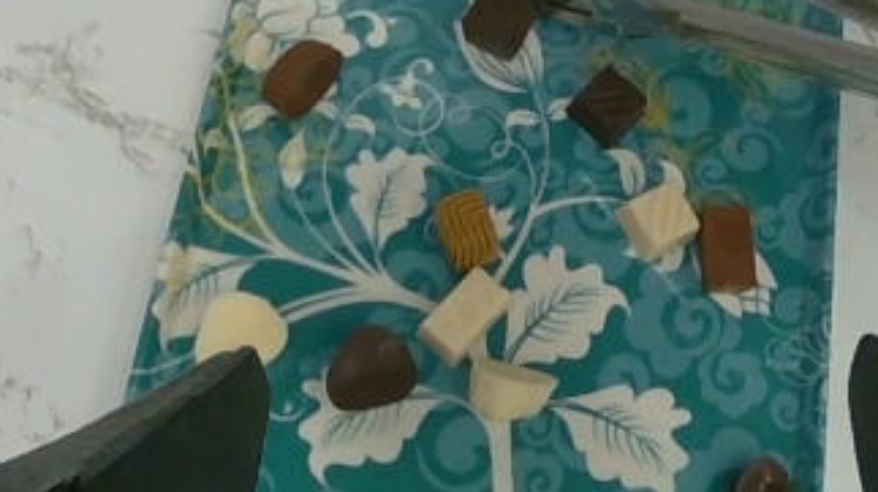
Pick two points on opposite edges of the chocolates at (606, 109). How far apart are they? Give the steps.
Actual size: about 2.9 cm
Opposite edges: (587, 131), (632, 80)
Apparent size = sqrt((632 - 587)^2 + (131 - 80)^2) = 68 px
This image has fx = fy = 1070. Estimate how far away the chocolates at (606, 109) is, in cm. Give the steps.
Depth = focal length * actual size / apparent size = 1070 * 2.9 / 68 = 45.6 cm
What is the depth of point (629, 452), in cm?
42.0
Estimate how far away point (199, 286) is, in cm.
41.1
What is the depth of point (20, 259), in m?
0.407
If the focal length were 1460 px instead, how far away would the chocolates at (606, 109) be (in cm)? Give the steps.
Depth = focal length * actual size / apparent size = 1460 * 2.9 / 68 = 62.3 cm
